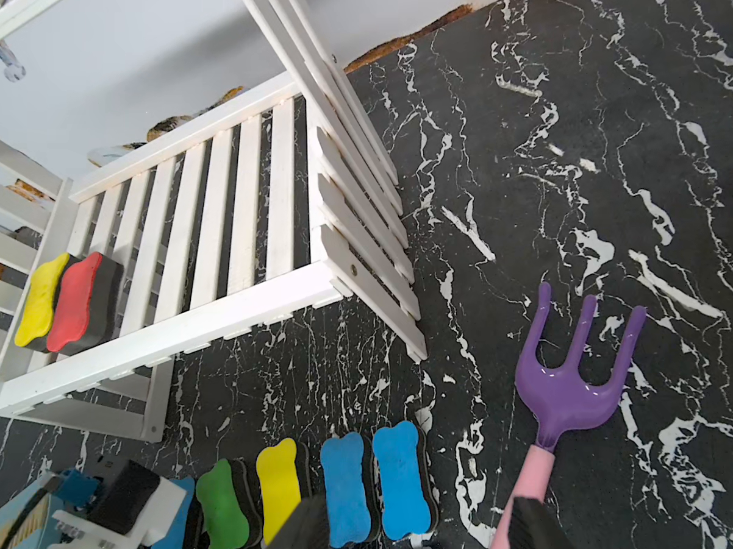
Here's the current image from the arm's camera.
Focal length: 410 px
Operator: Is the toy rake near (568, 396) leftward or rightward of the gripper?
Robot: right
Operator: How far to go forward till I'm level with the toy rake near (568, 396)?
Robot: 16.1 centimeters
